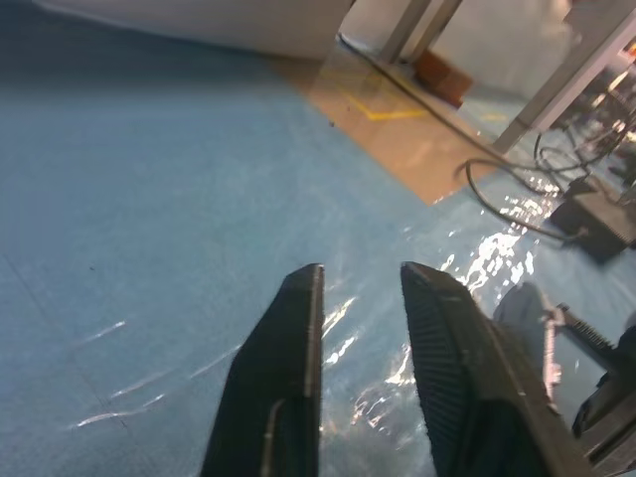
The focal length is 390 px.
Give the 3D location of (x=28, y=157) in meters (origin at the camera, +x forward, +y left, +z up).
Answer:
(0.231, 0.174, 0.051)

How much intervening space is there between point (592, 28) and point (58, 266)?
0.781m

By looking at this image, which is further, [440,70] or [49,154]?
[440,70]

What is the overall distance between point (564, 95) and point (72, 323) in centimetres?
78.5

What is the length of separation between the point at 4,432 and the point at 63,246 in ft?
0.301

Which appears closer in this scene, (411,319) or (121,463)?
(411,319)

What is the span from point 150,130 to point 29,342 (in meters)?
0.199

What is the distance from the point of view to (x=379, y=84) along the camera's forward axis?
758mm

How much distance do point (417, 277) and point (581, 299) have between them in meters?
0.458

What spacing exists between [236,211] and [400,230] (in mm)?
165

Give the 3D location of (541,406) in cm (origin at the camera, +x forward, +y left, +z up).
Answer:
(6.0, -3.4, -2.5)

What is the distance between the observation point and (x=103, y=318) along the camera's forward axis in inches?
7.15

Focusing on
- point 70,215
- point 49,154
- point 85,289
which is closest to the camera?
point 85,289

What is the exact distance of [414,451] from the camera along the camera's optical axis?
0.676 feet

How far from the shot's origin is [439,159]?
0.584 m

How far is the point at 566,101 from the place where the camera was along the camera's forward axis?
0.685m

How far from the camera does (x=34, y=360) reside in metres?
0.156

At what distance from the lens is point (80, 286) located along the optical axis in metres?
0.187

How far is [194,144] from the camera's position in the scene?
1.058ft

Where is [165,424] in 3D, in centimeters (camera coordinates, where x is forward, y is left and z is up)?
(16.1, 6.4, -7.5)

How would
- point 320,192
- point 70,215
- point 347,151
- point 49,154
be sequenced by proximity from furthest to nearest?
point 347,151 → point 320,192 → point 49,154 → point 70,215

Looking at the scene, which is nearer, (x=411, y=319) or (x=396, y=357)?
(x=411, y=319)

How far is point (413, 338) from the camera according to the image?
90mm
